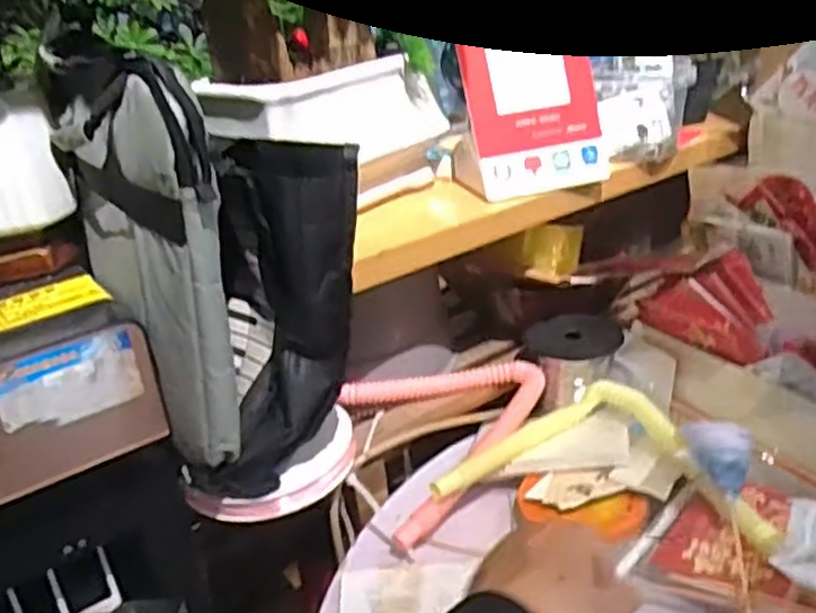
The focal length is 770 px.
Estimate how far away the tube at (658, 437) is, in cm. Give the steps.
Edge pixels: (440, 477), (782, 537)
True span ≈ 28.4 cm
Apparent span = √((782 - 440)² + (537 - 477)²) = 347 px
Depth = focal length × true span / apparent span = 770 × 28.4 / 347 = 63.0 cm
